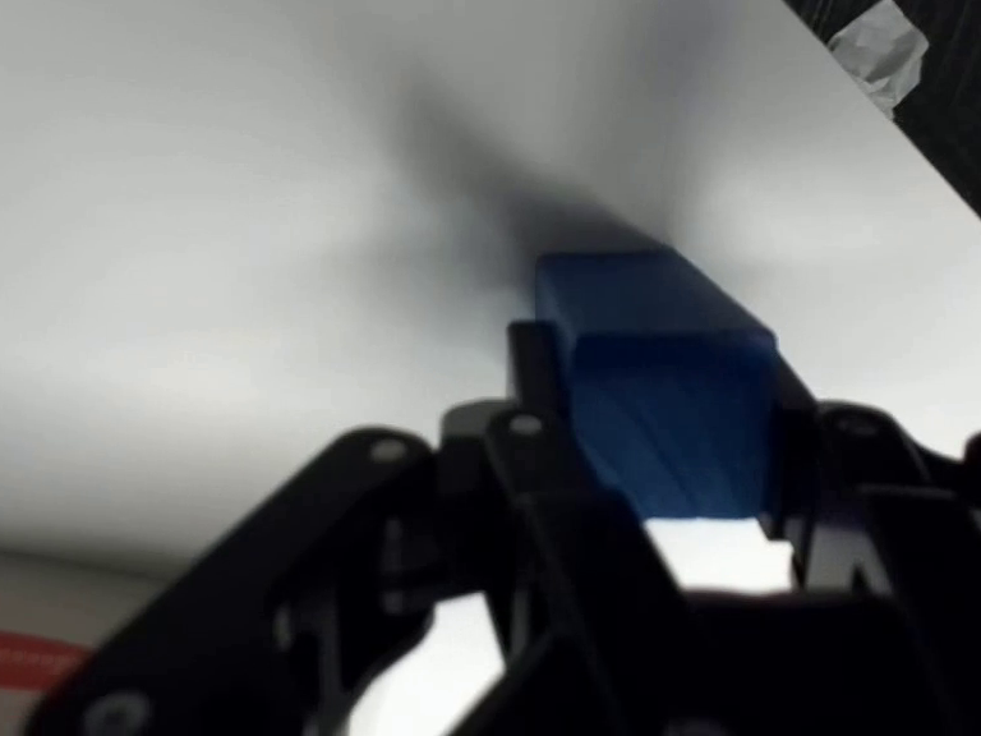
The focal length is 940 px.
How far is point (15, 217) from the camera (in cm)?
18.5
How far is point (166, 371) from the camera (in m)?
0.195
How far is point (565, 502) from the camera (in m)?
0.102
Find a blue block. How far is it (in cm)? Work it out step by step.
Location: (666, 350)
Edges: (565, 384), (774, 384)
Apparent span = 774 - 565 = 209 px
True span ≈ 3.1 cm
Distance from the camera = focal length · true span / apparent span = 940 · 3.1 / 209 = 13.9 cm
